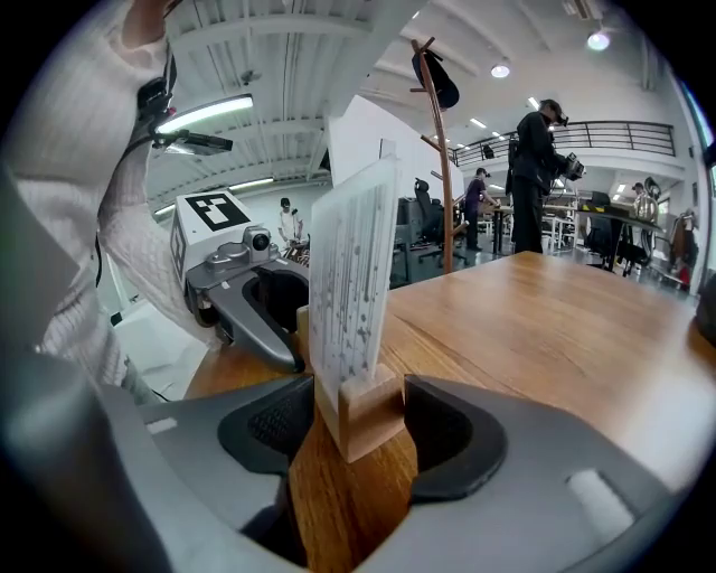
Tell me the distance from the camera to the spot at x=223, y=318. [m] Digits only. 0.11
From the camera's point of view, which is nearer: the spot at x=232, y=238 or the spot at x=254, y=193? spot at x=232, y=238
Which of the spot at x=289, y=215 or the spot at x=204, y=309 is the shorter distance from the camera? spot at x=204, y=309
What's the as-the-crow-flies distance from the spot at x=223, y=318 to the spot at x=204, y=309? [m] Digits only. 0.05
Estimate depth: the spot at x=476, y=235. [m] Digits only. 2.81
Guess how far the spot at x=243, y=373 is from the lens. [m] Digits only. 0.15
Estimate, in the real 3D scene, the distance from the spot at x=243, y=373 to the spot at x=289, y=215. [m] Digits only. 3.61
